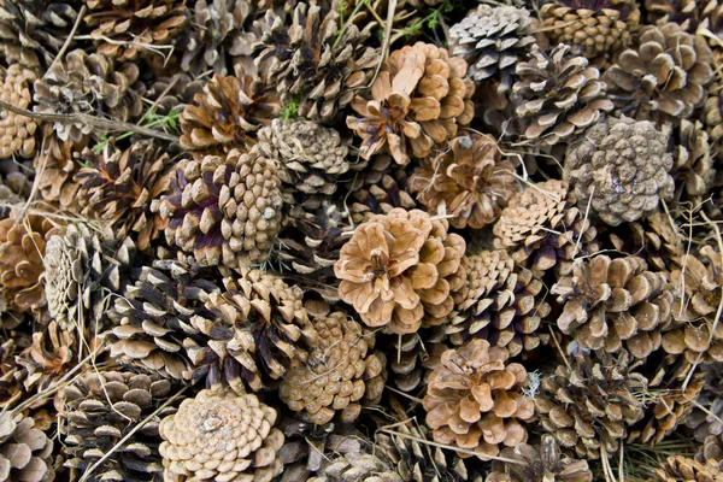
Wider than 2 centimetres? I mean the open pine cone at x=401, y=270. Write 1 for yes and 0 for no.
1
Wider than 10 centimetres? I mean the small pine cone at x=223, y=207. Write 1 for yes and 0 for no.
0
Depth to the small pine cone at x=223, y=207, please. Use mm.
Approx. 354 millimetres.
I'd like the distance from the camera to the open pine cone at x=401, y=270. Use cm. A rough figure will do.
Approx. 35 centimetres.
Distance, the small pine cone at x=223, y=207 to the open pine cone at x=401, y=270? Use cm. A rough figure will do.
Approx. 7 centimetres.
